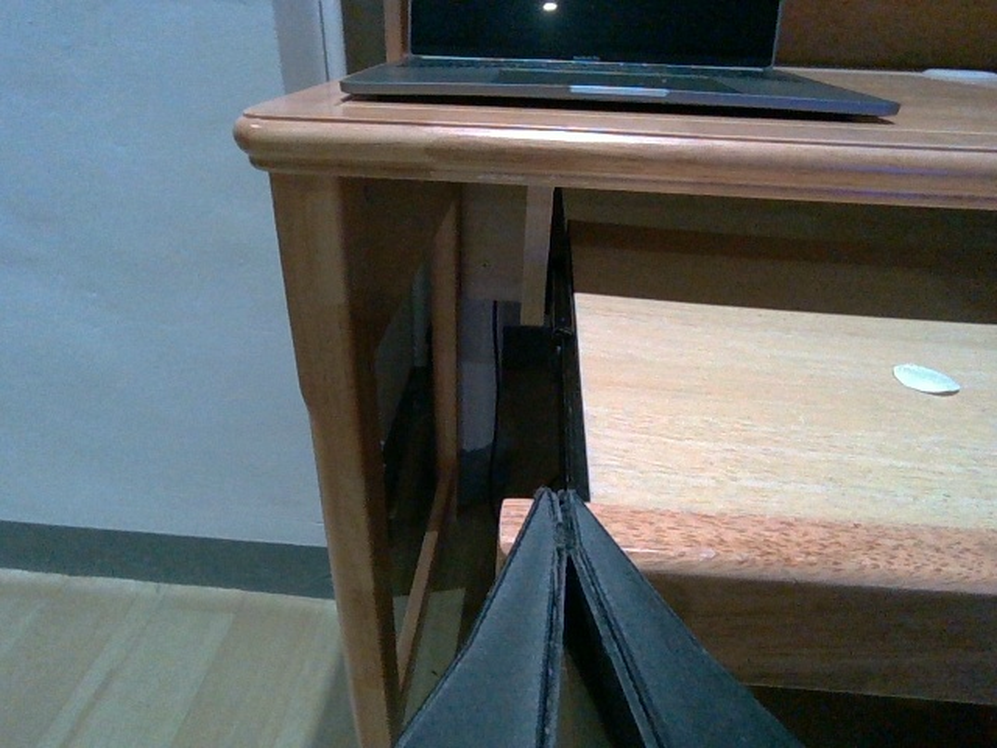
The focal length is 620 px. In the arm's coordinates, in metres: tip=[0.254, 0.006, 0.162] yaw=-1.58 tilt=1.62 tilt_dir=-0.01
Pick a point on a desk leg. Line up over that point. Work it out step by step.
Desk leg: pixel (337, 466)
Where the gripper would land: (530, 735)
Gap right in the image ≈ -0.109 m
Gap up in the image ≈ 0.262 m
Image right, in the arm's axes = (cos(yaw), sin(yaw)) = (cos(-1.58), sin(-1.58)) = (-0.009, -1.000)
Image up, in the arm's axes = (-sin(yaw), cos(yaw)) = (1.000, -0.009)
Move = gap right × image right + gap up × image up = -0.109 × (-0.009, -1.000) + 0.262 × (1.000, -0.009) = (0.263, 0.107) m
Goal = tip + move = (0.254, 0.006) + (0.263, 0.107) = (0.517, 0.113) m
Length of the move = √(0.263² + 0.107²) = 0.284 m
Lined up already (within 0.02 m)? 0.284 ≥ 0.02, so no
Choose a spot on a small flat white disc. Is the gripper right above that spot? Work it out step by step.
Small flat white disc: pixel (926, 377)
Where the gripper would land: (530, 735)
Gap right in the image ≈ 0.177 m
Gap up in the image ≈ 0.155 m
Image right, in the arm's axes = (cos(yaw), sin(yaw)) = (cos(-1.58), sin(-1.58)) = (-0.009, -1.000)
Image up, in the arm's axes = (-sin(yaw), cos(yaw)) = (1.000, -0.009)
Move = gap right × image right + gap up × image up = 0.177 × (-0.009, -1.000) + 0.155 × (1.000, -0.009) = (0.153, -0.178) m
Goal = tip + move = (0.254, 0.006) + (0.153, -0.178) = (0.407, -0.172) m
Length of the move = √(0.153² + (-0.178)²) = 0.235 m
Lined up (within 0.02 m)? 0.235 ≥ 0.02, so no
